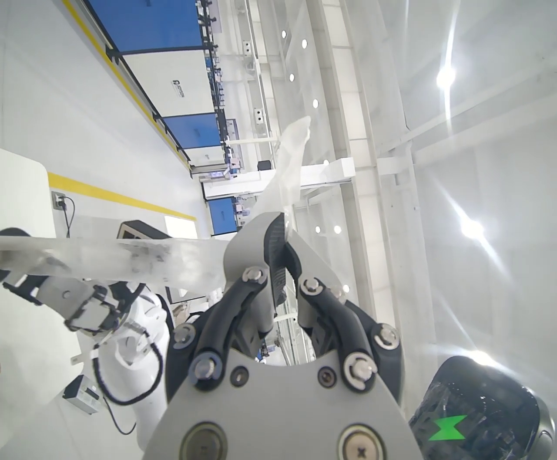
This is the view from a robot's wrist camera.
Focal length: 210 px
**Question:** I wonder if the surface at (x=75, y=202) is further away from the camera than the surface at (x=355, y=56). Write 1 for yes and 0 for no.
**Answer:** 0

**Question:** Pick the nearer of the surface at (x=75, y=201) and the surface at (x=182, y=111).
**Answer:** The surface at (x=75, y=201).

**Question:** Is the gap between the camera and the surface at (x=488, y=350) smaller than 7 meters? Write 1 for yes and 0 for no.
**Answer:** 1

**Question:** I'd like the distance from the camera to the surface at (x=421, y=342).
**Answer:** 4.85 meters.

